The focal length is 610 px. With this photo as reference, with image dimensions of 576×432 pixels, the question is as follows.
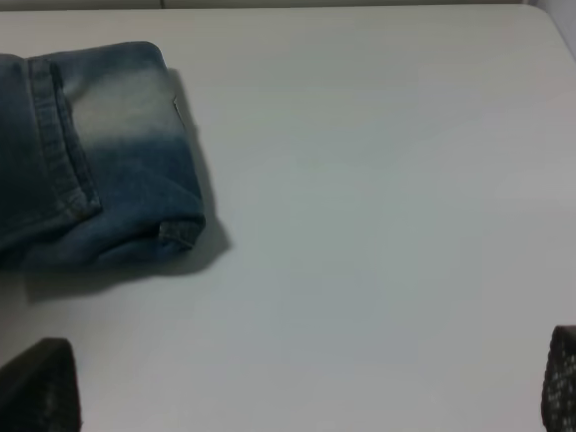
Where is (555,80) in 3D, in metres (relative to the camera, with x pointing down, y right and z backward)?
(-0.133, 0.262, -0.601)

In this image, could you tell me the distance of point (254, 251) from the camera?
1.507 feet

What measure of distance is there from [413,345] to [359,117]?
0.768 feet

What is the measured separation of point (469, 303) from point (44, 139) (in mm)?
342

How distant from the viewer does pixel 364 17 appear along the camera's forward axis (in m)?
0.667

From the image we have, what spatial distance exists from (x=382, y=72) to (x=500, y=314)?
0.282 m

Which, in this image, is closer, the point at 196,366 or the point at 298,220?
the point at 196,366

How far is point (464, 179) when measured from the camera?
0.511m

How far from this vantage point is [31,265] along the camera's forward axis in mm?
420

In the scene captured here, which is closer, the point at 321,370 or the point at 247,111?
the point at 321,370

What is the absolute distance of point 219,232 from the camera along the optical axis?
0.471 meters

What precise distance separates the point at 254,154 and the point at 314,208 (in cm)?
8.0

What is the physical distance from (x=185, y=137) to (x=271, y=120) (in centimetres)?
9.1

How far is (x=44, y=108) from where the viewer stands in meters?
0.495

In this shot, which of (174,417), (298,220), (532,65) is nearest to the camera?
(174,417)

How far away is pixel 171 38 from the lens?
0.637 metres

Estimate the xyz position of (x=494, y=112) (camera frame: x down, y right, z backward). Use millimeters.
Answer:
(-96, 192, -568)

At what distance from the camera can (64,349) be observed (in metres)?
0.117

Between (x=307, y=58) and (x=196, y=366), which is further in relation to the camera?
(x=307, y=58)

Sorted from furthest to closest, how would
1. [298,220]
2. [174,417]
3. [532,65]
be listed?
1. [532,65]
2. [298,220]
3. [174,417]

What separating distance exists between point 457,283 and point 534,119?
21.1 centimetres

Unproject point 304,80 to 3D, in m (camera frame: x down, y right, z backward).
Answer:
(-0.132, 0.017, -0.593)

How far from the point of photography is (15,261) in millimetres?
418
